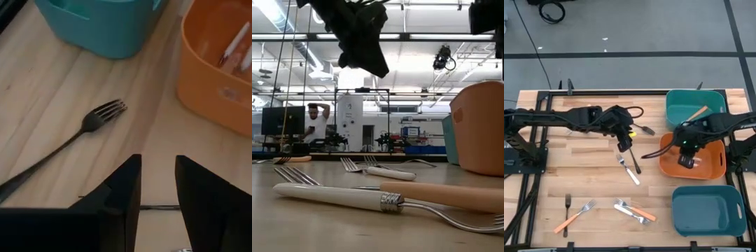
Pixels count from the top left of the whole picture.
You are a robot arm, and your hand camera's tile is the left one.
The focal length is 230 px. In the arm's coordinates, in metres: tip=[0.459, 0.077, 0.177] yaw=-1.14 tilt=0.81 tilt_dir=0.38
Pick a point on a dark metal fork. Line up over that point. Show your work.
Dark metal fork: pixel (97, 120)
Where the gripper would land: (142, 210)
Offset right in the picture ≈ -0.061 m
Offset up in the picture ≈ 0.109 m
Picture right, in the arm's axes = (cos(yaw), sin(yaw)) = (cos(-1.14), sin(-1.14)) = (0.418, -0.909)
Picture up, in the arm's axes = (-sin(yaw), cos(yaw)) = (0.909, 0.418)
Move = offset right × picture right + offset up × picture up = -0.061 × (0.418, -0.909) + 0.109 × (0.909, 0.418) = (0.074, 0.101) m
New position = tip + move = (0.459, 0.077) + (0.074, 0.101) = (0.533, 0.178) m
Distance to move = √(0.074² + 0.101²) = 0.125 m
Lined up before the move (within 0.02 m)? 0.125 ≥ 0.02, so no
